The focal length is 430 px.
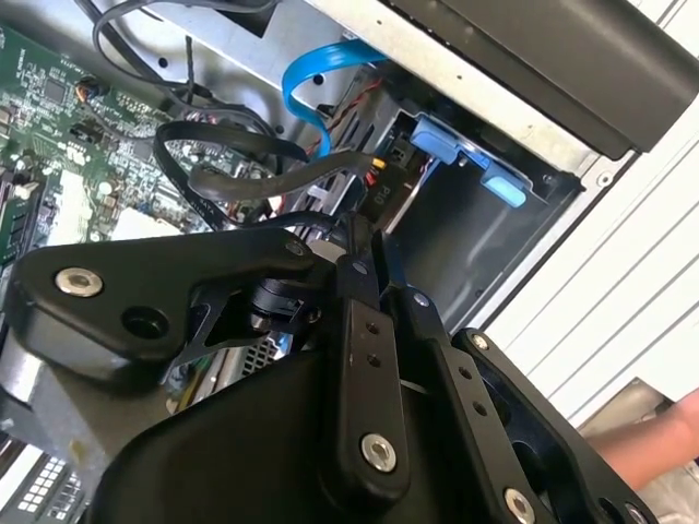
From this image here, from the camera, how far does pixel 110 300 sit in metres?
0.072

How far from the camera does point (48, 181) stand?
297mm

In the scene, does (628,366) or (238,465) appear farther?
(628,366)

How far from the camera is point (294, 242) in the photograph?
0.118 meters

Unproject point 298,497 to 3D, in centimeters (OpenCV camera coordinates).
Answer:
(-0.7, 3.5, 6.4)

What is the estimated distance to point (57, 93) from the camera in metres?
0.271

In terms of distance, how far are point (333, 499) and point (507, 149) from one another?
13.0cm

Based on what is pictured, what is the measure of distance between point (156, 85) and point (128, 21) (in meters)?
0.039

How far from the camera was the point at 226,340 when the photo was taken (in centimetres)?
11.0

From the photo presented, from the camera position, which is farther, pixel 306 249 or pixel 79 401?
pixel 306 249

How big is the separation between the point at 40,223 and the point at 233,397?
12.38 inches

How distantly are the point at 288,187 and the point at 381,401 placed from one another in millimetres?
109

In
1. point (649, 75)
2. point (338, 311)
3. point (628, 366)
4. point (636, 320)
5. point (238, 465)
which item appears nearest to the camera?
point (238, 465)

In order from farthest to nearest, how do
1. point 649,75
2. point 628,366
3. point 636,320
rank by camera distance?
point 628,366, point 636,320, point 649,75

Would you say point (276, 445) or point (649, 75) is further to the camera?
point (649, 75)

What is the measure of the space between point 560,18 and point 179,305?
5.01 inches

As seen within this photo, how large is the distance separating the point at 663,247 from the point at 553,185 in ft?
0.860

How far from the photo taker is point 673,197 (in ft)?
1.061

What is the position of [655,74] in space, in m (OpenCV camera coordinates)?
(0.093, -0.056, 0.129)

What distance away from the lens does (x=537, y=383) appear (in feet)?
1.361

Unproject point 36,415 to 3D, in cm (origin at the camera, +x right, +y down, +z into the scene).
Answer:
(-5.3, 2.6, 7.2)

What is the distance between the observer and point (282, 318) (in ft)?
0.378

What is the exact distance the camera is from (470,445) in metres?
0.077
